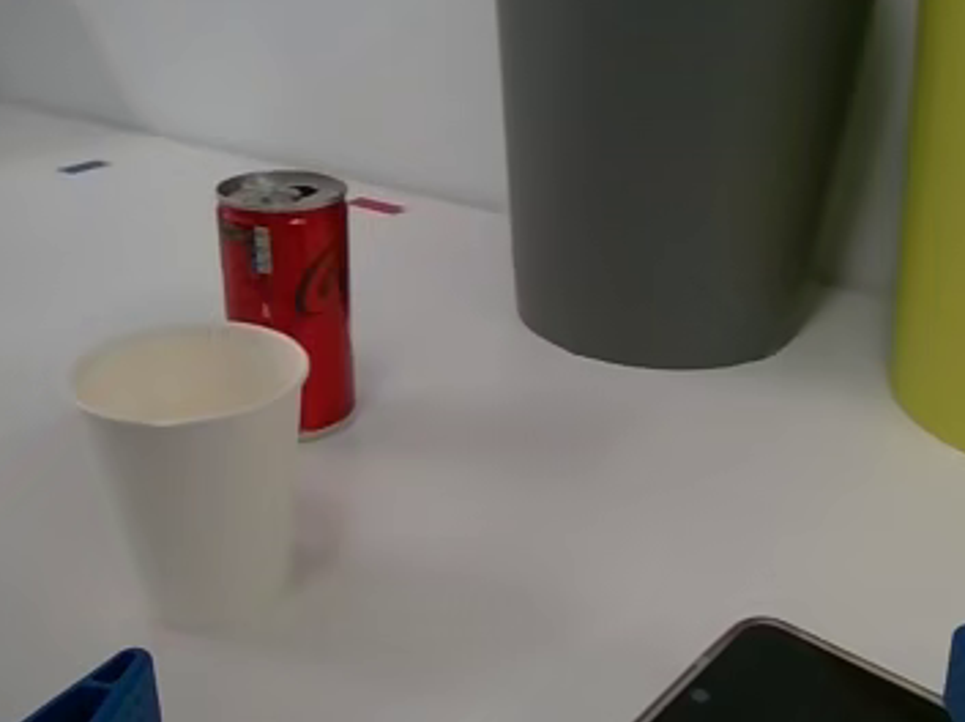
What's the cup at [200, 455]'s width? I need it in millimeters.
57 mm.

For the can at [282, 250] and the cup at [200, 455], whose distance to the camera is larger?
The can.

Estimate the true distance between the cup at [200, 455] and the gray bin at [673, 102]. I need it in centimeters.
26.7 cm.

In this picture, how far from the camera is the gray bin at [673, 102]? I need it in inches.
18.7 in.

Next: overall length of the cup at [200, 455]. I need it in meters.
0.095 m.

